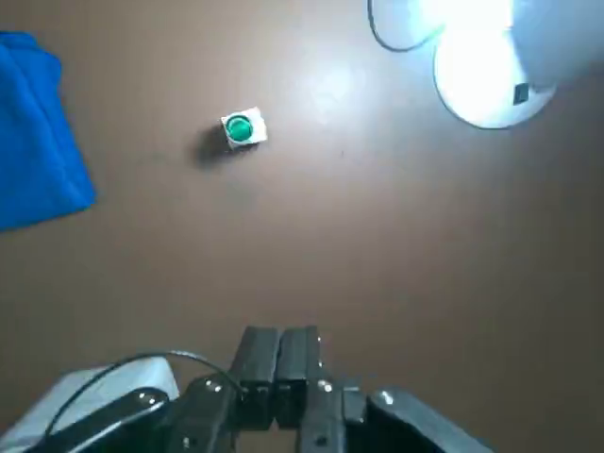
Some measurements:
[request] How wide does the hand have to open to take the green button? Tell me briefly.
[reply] Just about 2.3 centimetres.
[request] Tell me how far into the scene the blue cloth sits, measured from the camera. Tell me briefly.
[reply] Roughly 36.8 centimetres from the viewpoint.
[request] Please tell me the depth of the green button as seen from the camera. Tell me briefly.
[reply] About 32.2 centimetres.
